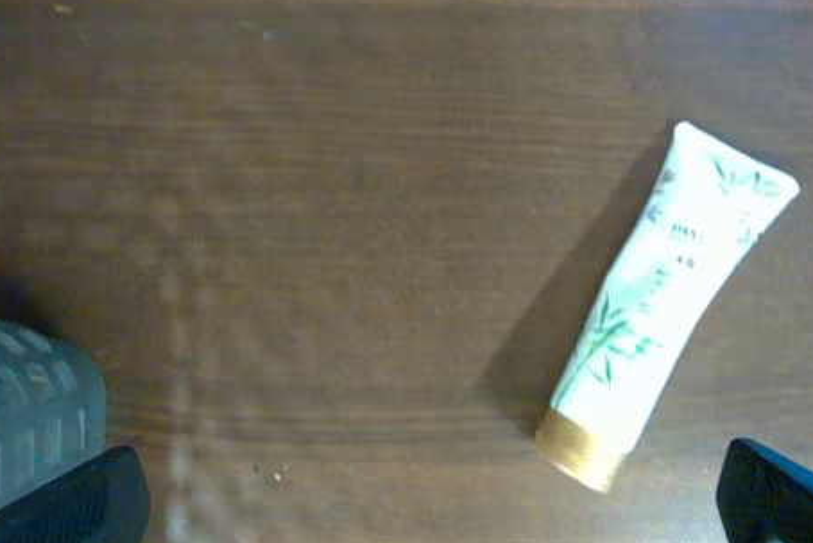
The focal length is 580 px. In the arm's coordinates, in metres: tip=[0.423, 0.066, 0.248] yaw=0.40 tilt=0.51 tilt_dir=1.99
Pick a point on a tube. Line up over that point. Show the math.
Tube: at (718, 196)
Going straight down, the gripper lands at: (437, 349)
Offset right in the image ≈ 0.161 m
Offset up in the image ≈ 0.090 m
Image right, in the arm's axes = (cos(yaw), sin(yaw)) = (cos(0.40), sin(0.40)) = (0.921, 0.389)
Image up, in the arm's axes = (-sin(yaw), cos(yaw)) = (-0.389, 0.921)
Move = offset right × image right + offset up × image up = 0.161 × (0.921, 0.389) + 0.090 × (-0.389, 0.921) = (0.113, 0.146) m
Goal = tip + move = (0.423, 0.066) + (0.113, 0.146) = (0.536, 0.212) m
Distance to move = √(0.113² + 0.146²) = 0.185 m
Lined up to begin with (within 0.02 m)? 0.185 ≥ 0.02, so no
